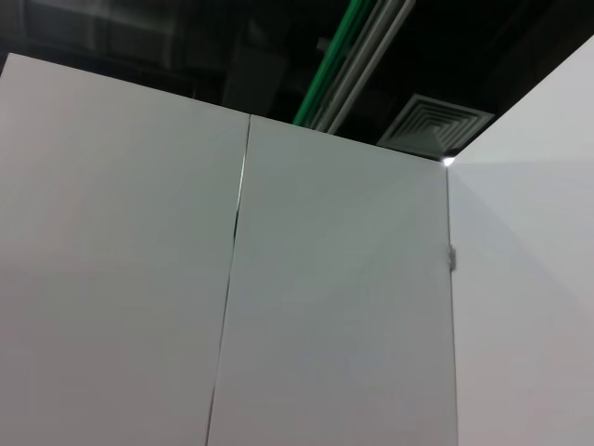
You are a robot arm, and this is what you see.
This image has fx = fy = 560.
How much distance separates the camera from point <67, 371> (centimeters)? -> ~76.7 centimetres.
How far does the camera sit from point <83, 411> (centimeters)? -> ~75.6 centimetres.
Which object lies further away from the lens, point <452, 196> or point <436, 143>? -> Point <436, 143>.
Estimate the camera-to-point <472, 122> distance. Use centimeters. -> ~364.1 centimetres.
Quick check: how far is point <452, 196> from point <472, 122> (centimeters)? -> ~274.5 centimetres.
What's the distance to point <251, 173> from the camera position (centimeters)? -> ~97.3 centimetres.
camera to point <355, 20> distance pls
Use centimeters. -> ~282.7 centimetres.
